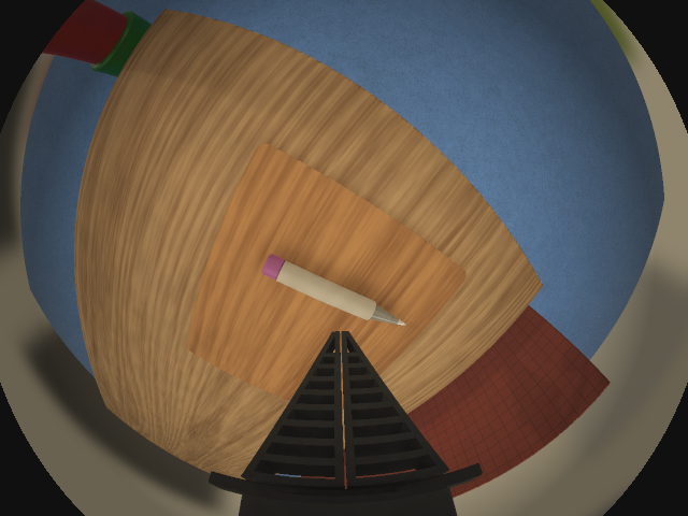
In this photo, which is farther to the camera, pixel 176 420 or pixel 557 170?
pixel 557 170

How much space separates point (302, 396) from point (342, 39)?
1311 millimetres

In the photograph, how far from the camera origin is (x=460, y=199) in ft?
0.59

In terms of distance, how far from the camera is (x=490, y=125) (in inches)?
35.36

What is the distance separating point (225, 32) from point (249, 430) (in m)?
0.56

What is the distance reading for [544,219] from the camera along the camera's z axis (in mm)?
1079

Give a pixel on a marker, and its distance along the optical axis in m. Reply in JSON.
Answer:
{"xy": [326, 290], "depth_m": 0.182}

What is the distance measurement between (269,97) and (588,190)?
2.22 m

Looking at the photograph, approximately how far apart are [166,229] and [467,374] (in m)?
0.71

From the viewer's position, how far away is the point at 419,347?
0.23 metres

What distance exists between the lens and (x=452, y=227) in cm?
18.7

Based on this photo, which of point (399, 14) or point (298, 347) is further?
point (399, 14)

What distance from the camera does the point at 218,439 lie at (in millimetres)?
329

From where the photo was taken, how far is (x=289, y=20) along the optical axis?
27.03 inches

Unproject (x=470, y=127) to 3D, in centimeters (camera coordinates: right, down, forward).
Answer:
(64.9, -67.1, 91.0)

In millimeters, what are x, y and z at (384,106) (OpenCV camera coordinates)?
(32, -120, 152)

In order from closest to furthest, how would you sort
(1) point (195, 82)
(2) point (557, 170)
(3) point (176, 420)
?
(1) point (195, 82) → (3) point (176, 420) → (2) point (557, 170)

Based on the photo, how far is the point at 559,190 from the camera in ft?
3.31
